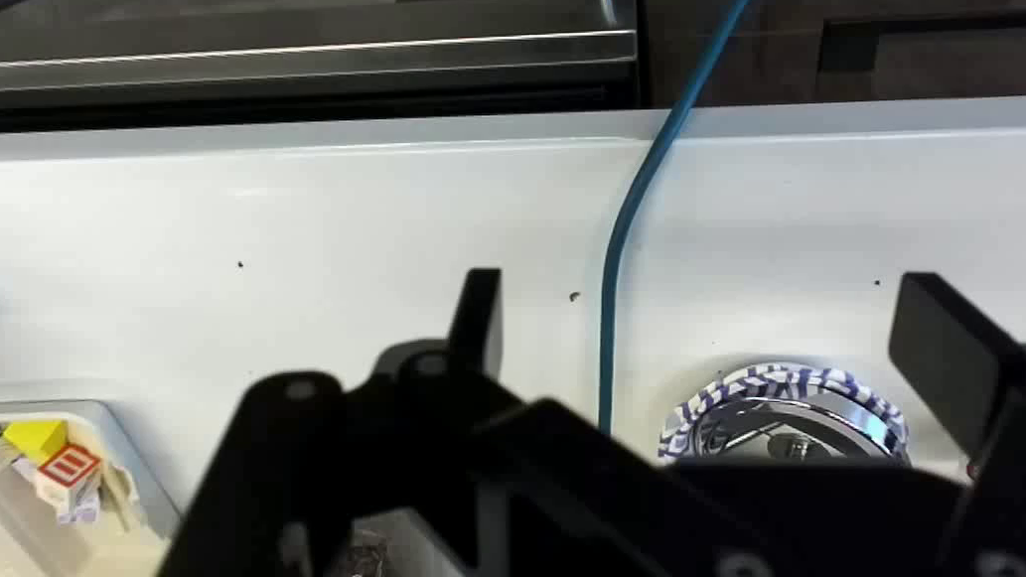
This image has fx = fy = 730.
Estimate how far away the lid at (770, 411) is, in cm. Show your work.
Actual span: about 13.1 cm
Edges: (674, 410), (901, 413)
Span in the image = sqrt((901 - 674)^2 + (413 - 410)^2) = 227 px
Depth = focal length * actual span / span in the image = 730 * 13.1 / 227 = 42.1 cm
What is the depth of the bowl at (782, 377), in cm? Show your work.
Actual span: about 13.2 cm
Edges: (674, 410), (901, 411)
Span in the image = sqrt((901 - 674)^2 + (411 - 410)^2) = 227 px
Depth = focal length * actual span / span in the image = 730 * 13.2 / 227 = 42.4 cm
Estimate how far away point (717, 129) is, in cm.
38.7
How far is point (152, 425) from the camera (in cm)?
54.7
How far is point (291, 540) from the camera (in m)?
0.082
